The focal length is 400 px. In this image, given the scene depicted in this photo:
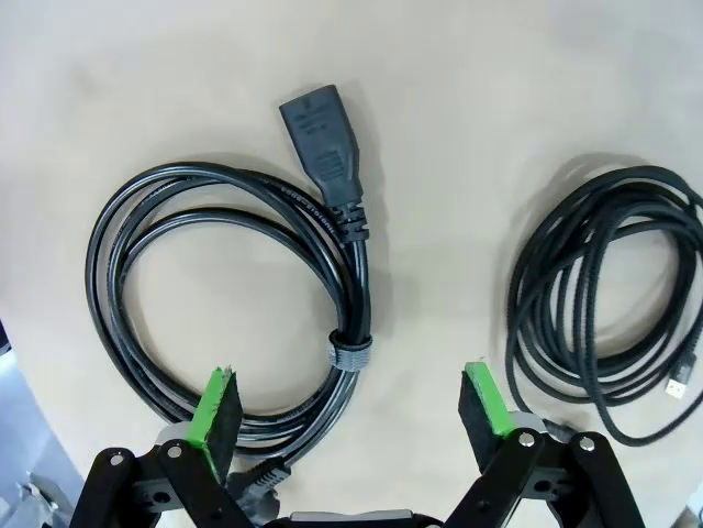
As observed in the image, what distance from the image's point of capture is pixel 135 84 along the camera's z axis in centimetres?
14.8

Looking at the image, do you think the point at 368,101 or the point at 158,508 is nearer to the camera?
the point at 158,508

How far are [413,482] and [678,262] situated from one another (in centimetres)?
21.1

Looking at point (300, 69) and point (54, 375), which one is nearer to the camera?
point (300, 69)

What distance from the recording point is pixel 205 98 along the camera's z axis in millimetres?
152

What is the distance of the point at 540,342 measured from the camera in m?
0.181

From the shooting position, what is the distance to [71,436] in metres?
0.232

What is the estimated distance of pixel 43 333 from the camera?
198mm

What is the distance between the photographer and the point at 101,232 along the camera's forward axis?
0.165 metres

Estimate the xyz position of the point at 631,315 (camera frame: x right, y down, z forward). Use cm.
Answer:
(15.8, 2.5, 18.5)

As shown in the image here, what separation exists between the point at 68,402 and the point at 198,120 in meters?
0.214

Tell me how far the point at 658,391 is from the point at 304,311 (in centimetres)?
24.2

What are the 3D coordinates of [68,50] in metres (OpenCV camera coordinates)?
(-0.140, -0.110, 0.140)

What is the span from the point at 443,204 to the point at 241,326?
0.111m

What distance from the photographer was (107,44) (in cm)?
14.0

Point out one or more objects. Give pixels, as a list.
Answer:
- banded cable coil (355, 275)

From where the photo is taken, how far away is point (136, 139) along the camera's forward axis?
0.158 metres

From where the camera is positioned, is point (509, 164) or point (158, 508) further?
point (509, 164)
